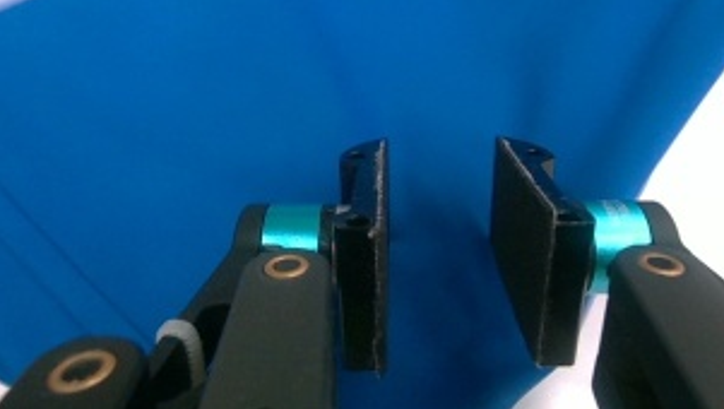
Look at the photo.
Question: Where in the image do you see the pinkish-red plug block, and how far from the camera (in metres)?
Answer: I can't find the pinkish-red plug block in this picture.

